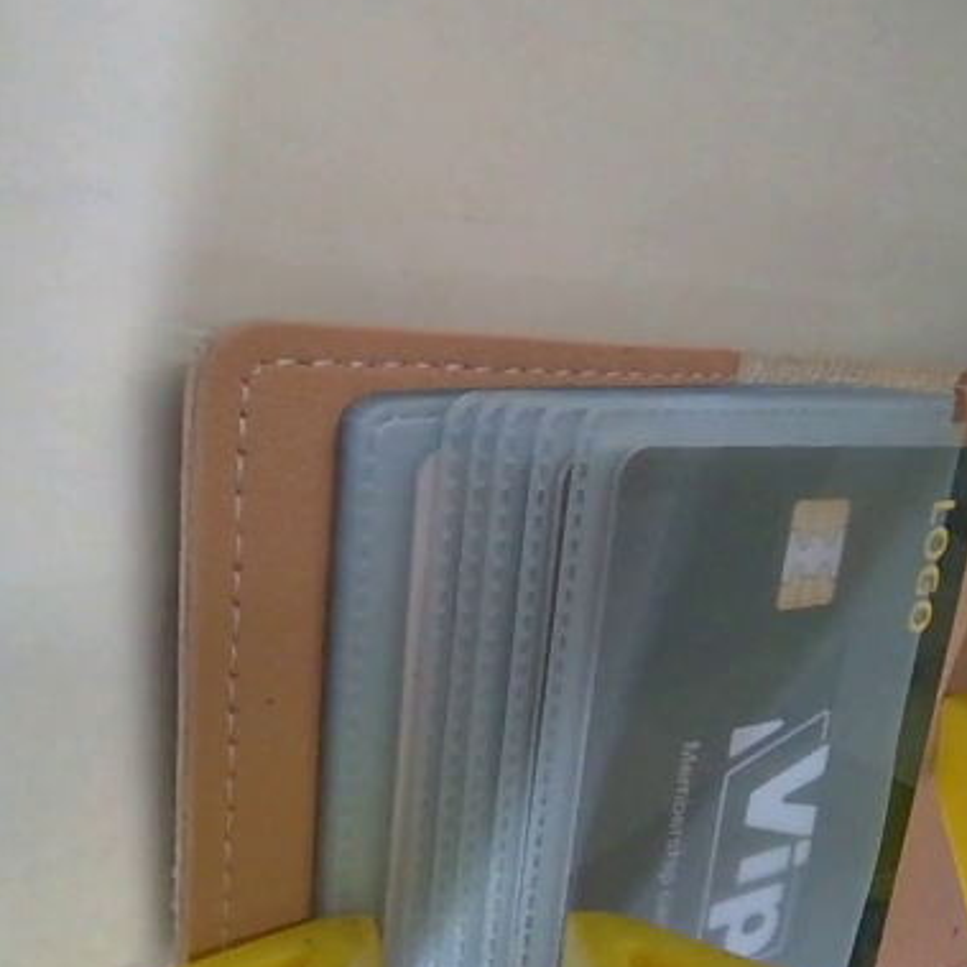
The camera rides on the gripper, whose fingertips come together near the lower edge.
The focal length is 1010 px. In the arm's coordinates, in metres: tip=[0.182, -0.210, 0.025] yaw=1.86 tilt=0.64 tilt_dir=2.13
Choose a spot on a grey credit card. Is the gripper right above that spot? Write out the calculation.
Grey credit card: at (776, 598)
Going straight down, the gripper lands at: (462, 963)
Gap right in the picture ≈ 0.032 m
Gap up in the picture ≈ 0.031 m
Picture right, in the arm's axes = (cos(yaw), sin(yaw)) = (cos(1.86), sin(1.86)) = (-0.285, 0.958)
Picture up, in the arm's axes = (-sin(yaw), cos(yaw)) = (-0.958, -0.285)
Move = gap right × picture right + gap up × picture up = 0.032 × (-0.285, 0.958) + 0.031 × (-0.958, -0.285) = (-0.039, 0.022) m
Target = tip + move = (0.182, -0.210) + (-0.039, 0.022) = (0.143, -0.188) m
Length of the move = √((-0.039)² + 0.022²) = 0.045 m
Lined up (within 0.02 m)? 0.045 ≥ 0.02, so no
